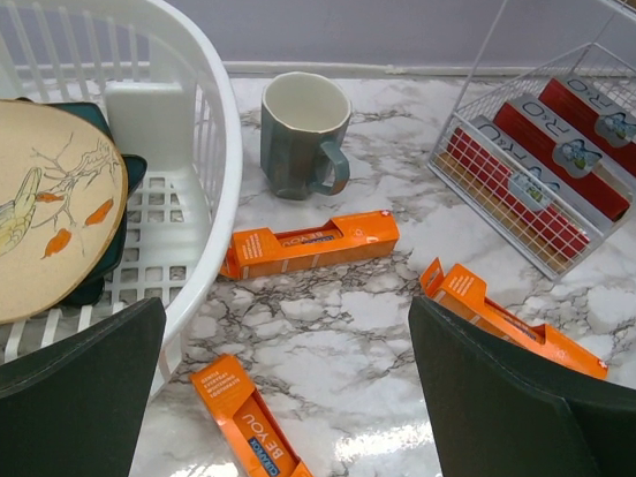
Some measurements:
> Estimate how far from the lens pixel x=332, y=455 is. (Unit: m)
0.353 metres.
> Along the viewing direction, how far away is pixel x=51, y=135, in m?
0.379 metres.
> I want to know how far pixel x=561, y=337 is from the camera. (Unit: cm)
41.0 centimetres.
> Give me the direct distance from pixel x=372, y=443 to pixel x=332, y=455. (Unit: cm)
3.5 centimetres.
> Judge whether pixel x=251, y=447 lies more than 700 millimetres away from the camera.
No.
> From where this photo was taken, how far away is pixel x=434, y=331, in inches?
4.8 inches.
